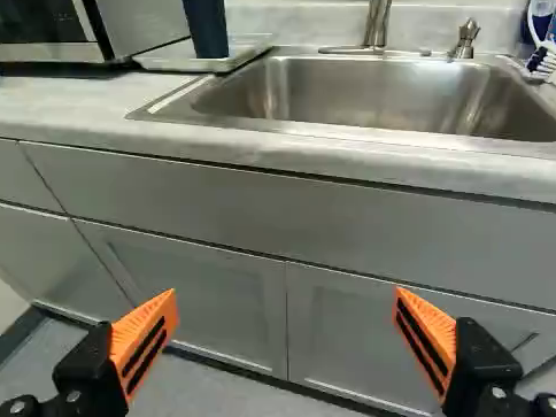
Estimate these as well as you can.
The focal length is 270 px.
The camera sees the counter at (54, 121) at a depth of 41.5 centimeters.
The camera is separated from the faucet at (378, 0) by 61.0 centimeters.
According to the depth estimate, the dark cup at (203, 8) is 56.6 centimeters from the camera.
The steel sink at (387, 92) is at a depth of 68.5 centimeters.
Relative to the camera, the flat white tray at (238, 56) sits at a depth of 57.5 centimeters.
